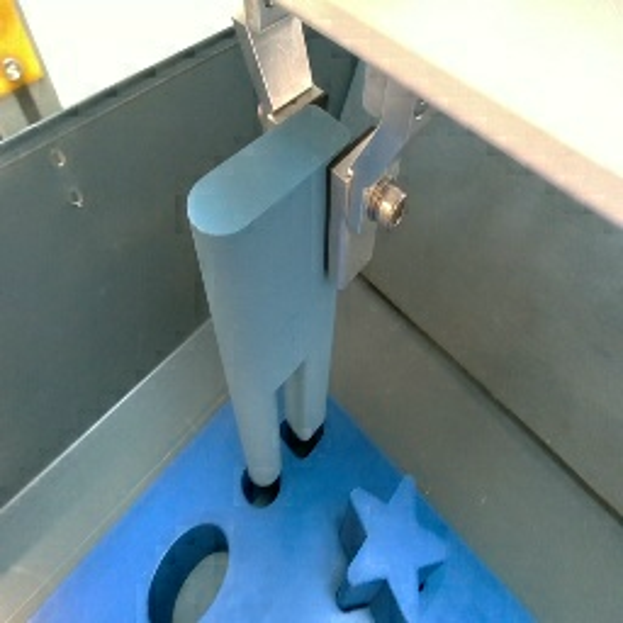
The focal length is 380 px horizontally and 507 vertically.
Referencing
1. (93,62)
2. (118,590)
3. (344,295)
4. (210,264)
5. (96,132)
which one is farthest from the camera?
(344,295)

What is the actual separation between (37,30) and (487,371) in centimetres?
36.1

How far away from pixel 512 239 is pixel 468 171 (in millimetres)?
53

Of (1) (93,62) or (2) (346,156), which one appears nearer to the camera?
(2) (346,156)

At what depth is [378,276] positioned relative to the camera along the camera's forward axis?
0.343m

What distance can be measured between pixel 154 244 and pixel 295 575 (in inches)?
7.54

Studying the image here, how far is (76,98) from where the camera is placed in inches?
10.33

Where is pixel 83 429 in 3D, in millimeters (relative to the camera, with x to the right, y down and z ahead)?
(-162, 65, 277)

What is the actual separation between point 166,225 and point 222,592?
0.187 metres

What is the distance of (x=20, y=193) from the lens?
8.27 inches

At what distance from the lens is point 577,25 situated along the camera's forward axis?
0.201 ft

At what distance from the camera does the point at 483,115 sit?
66 millimetres

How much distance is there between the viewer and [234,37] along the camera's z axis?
0.270 meters

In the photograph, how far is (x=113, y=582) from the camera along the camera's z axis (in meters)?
0.191

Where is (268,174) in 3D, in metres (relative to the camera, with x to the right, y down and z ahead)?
(-0.011, -0.031, 0.113)

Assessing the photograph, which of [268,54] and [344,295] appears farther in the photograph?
[344,295]

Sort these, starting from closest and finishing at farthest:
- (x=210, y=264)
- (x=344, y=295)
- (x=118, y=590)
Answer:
(x=210, y=264) → (x=118, y=590) → (x=344, y=295)

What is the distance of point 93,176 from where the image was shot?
0.234 metres

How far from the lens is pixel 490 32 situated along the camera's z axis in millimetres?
66

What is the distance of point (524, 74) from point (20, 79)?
285 mm

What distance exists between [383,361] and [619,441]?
0.532 ft

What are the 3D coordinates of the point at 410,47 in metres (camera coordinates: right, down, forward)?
(0.020, -0.037, 0.070)
